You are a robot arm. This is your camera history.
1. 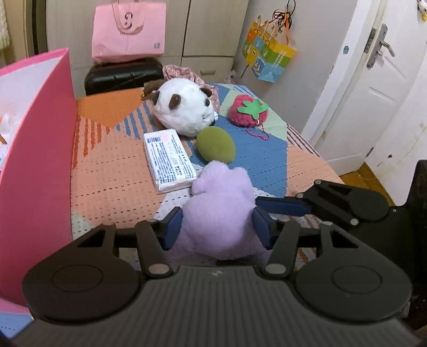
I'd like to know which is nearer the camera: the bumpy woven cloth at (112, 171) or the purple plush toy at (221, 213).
purple plush toy

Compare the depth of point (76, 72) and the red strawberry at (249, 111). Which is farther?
point (76, 72)

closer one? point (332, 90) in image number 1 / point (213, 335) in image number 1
point (213, 335) in image number 1

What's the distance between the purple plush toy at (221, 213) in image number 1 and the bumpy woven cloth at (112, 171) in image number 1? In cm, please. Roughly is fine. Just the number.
14

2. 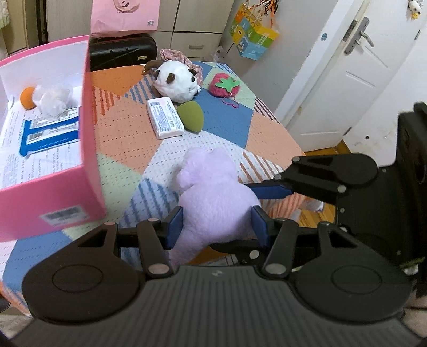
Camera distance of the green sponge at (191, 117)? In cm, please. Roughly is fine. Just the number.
31

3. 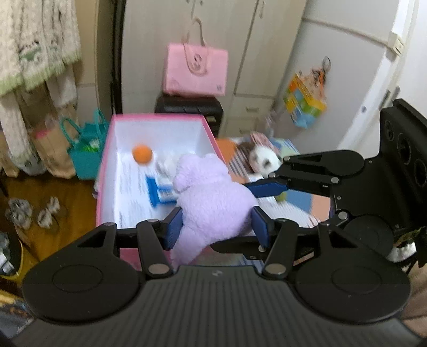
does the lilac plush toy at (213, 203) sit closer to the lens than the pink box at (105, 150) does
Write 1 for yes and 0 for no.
1

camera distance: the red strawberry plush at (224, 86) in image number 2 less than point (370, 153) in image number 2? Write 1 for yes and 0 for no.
1

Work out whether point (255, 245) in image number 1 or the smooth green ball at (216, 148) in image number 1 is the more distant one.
smooth green ball at (216, 148) in image number 1

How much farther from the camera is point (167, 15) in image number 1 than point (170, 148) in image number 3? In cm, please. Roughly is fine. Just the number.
27

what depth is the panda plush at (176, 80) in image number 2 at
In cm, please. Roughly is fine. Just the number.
30

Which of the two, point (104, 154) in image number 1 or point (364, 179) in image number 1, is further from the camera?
point (364, 179) in image number 1

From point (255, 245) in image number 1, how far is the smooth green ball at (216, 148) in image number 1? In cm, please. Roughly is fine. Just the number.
11

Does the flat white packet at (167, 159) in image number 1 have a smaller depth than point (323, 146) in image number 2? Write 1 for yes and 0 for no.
1

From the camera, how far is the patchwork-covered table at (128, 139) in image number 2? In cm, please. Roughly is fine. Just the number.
28

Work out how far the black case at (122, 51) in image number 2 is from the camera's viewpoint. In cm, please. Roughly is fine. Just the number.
70

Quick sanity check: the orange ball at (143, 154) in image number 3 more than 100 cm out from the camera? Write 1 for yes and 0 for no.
0

